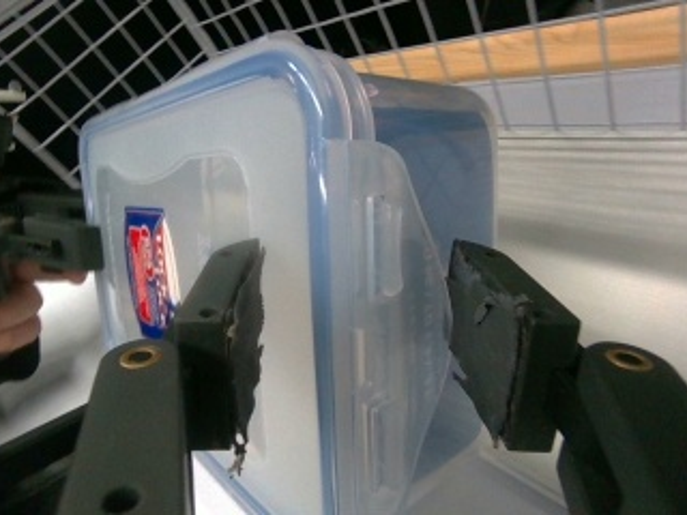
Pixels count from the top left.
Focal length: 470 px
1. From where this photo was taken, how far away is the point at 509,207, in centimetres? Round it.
22 cm
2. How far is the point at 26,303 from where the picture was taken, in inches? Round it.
10 in
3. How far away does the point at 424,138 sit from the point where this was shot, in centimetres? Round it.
10 cm
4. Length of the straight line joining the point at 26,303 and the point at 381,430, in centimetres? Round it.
26 cm
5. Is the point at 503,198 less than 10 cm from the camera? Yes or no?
no
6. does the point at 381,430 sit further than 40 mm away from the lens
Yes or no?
yes
